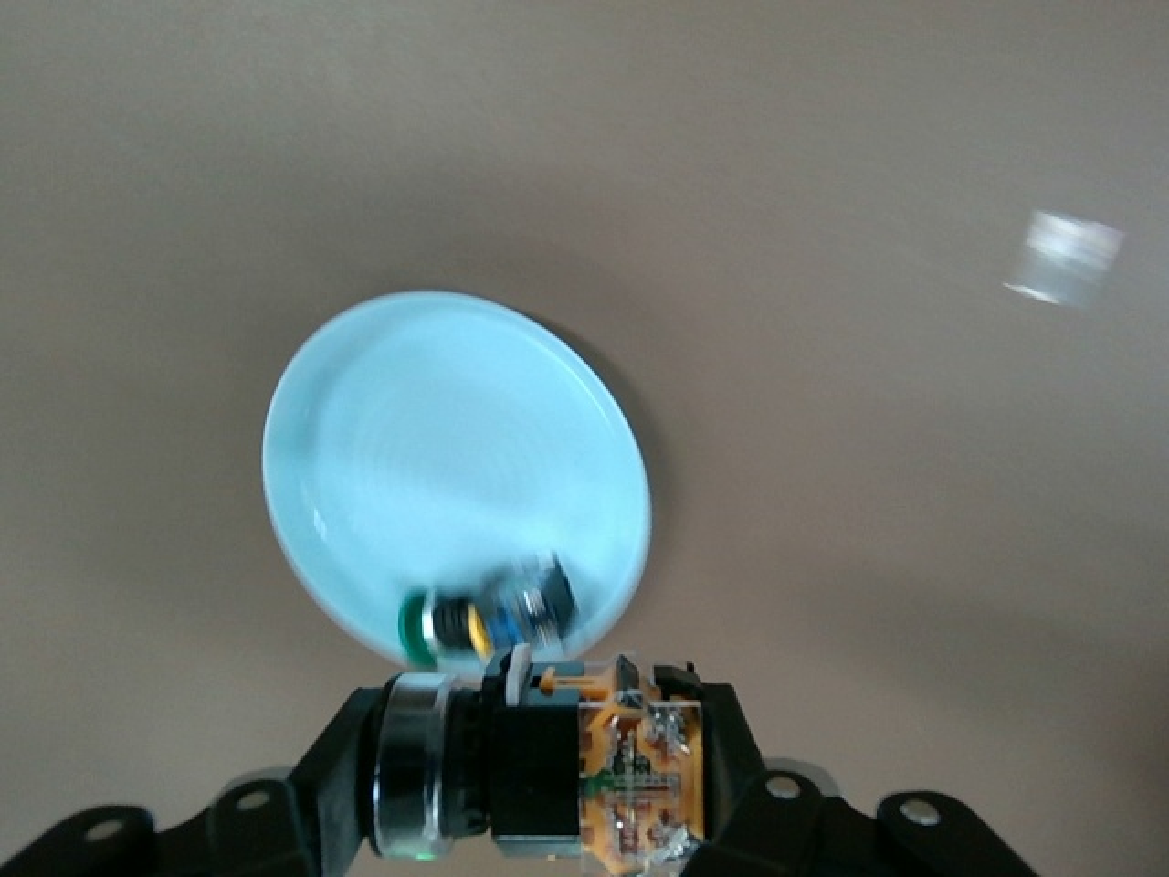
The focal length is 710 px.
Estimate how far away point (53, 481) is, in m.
0.388
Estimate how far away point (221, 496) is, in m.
0.369
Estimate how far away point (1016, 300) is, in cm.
27.1
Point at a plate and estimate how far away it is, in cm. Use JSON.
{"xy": [444, 443], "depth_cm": 33.2}
